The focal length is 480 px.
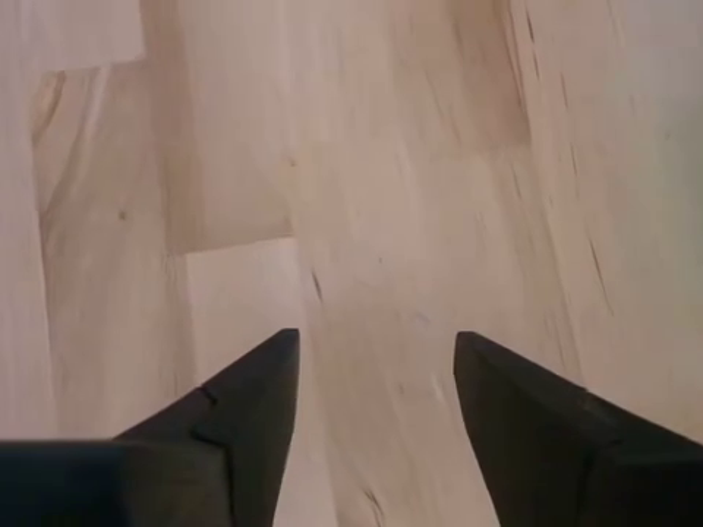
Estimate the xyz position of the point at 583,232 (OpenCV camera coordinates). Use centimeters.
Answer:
(8.4, -1.1, 17.4)

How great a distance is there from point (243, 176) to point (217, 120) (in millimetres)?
24

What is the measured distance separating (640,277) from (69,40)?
0.232m

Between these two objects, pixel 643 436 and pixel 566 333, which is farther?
pixel 566 333

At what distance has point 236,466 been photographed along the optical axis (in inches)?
2.43

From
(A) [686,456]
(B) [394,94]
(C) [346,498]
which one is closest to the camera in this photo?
(A) [686,456]

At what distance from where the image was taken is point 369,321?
16.8 cm

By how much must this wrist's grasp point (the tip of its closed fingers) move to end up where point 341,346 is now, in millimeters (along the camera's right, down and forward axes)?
(-12, 10, 57)

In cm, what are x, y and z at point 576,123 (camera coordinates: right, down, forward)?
(8.4, -5.2, 18.0)

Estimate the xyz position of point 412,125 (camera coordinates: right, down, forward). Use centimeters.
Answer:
(2.3, -5.2, 17.8)

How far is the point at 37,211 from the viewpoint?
0.561 feet

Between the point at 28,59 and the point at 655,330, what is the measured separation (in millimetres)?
253

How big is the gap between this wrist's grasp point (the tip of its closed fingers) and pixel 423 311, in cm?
6.2

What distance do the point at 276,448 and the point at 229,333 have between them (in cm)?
8.9

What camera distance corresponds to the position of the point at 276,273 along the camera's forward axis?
0.557ft

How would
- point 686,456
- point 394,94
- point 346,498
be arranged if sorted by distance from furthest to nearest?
1. point 394,94
2. point 346,498
3. point 686,456

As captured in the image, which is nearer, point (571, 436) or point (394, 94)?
point (571, 436)

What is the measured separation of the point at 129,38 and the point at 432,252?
142 millimetres

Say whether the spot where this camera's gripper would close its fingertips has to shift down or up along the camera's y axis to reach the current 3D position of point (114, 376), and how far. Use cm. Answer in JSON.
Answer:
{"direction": "down", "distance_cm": 2.1}

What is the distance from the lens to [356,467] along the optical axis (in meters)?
0.161

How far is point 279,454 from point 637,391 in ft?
0.457

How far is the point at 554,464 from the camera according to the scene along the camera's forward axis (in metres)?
0.067

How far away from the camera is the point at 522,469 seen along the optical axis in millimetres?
76

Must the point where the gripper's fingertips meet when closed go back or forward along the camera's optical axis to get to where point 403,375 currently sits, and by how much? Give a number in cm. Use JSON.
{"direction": "forward", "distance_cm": 5.6}

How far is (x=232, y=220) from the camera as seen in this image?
0.564 ft

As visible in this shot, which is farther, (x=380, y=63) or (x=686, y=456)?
(x=380, y=63)

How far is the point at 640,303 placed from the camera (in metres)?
0.171
